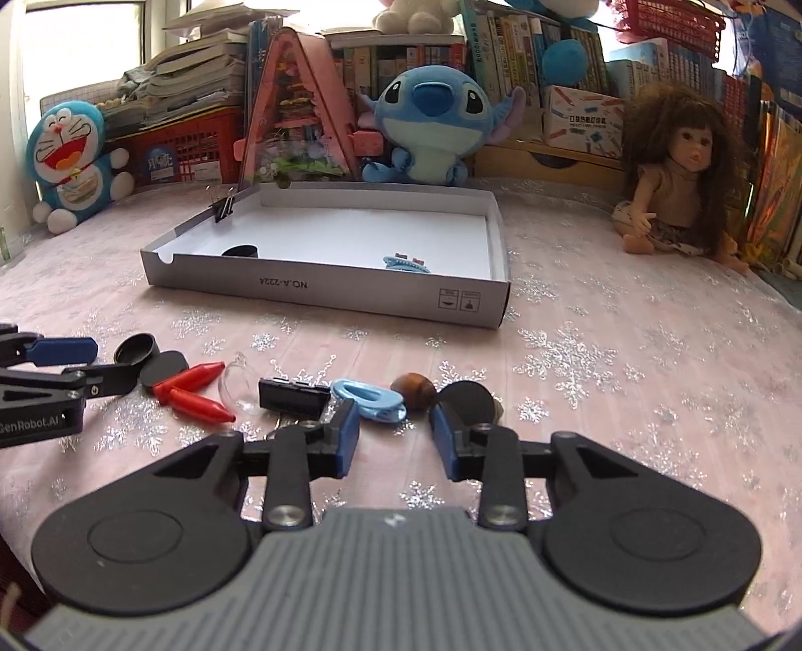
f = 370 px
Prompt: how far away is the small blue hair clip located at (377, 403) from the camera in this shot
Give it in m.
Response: Depth: 0.176 m.

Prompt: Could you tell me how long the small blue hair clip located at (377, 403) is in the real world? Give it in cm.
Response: I'd put the small blue hair clip located at (377, 403) at 3.9 cm.

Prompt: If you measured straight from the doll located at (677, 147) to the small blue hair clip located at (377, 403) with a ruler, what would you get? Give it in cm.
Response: I'd say 47.1 cm.

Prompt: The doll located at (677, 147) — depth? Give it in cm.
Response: It's roughly 33.2 cm from the lens.

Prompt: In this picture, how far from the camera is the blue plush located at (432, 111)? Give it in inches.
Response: 15.1 in, roughly.

